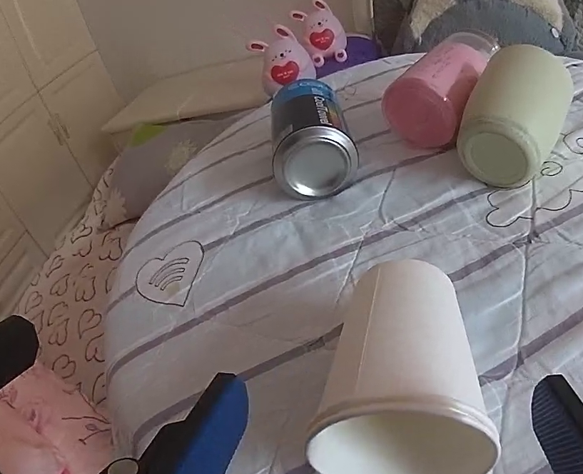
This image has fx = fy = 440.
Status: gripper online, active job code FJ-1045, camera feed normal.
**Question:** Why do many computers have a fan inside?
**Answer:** The fan moves air to keep the parts from overheating.

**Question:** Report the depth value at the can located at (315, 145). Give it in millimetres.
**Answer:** 310

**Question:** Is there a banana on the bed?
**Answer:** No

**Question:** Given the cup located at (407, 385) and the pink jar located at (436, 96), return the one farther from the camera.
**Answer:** pink jar

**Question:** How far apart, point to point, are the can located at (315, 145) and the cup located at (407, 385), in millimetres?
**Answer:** 211

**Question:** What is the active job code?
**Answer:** FJ-1045

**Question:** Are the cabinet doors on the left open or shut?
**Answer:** Shut

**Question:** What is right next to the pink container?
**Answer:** A pale yellow-green container is next to it.

